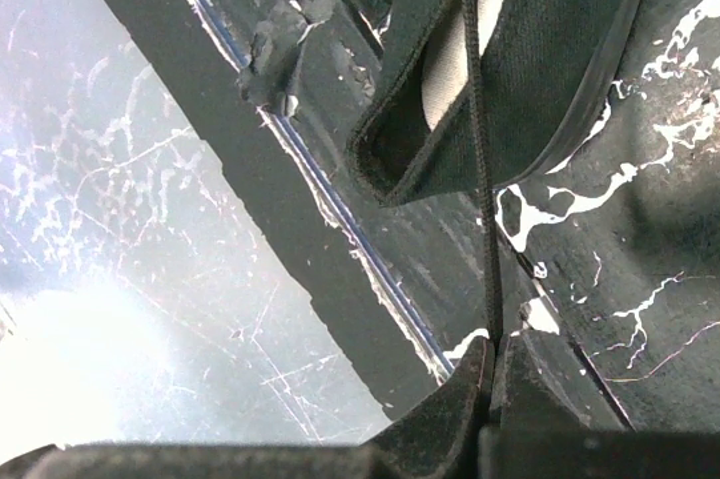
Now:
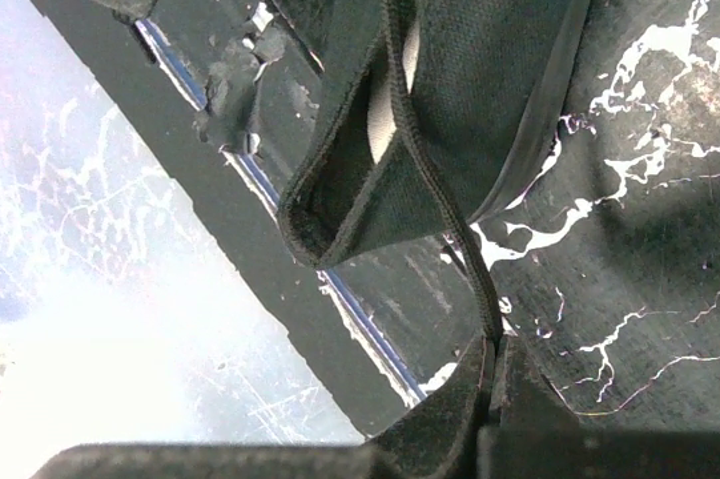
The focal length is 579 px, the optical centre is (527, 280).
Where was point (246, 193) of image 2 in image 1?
[281, 155]
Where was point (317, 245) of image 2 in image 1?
[382, 183]
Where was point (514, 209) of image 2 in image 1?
[557, 173]
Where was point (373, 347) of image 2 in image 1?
[400, 313]
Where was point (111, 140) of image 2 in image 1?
[141, 100]
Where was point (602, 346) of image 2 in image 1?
[636, 311]
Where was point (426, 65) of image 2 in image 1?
[512, 6]
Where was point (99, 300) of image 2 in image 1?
[111, 265]
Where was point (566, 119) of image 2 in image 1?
[617, 83]
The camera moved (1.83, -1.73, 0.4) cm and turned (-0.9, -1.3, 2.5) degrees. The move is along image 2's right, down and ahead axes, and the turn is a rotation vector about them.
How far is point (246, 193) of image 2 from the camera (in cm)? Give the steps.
Same point in image 1: (281, 155)
Lens distortion: small
Without the rotation = (281, 155) rotated by (0.9, 1.3, -2.5) degrees = (290, 157)
Disparity in x = 290 − 246 = 44 px
Pixels from centre = 290 − 527 = -237 px
Depth = (focal length × move right − pixels from centre × move ahead) / disparity = (579 × 1.83 − (-237) × 0.4) / 44 = (1059.57 − (-94.8)) / 44 = 1154.37 / 44 = 26.2 cm
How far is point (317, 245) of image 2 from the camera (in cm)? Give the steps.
Same point in image 1: (382, 183)
Lens distortion: small
Without the rotation = (382, 183) rotated by (0.9, 1.3, -2.5) degrees = (391, 180)
Disparity in x = 391 − 317 = 74 px
Pixels from centre = 391 − 527 = -136 px
Depth = (focal length × move right − pixels from centre × move ahead) / disparity = (579 × 1.83 − (-136) × 0.4) / 74 = (1059.57 − (-54.4)) / 74 = 1113.97 / 74 = 15.1 cm
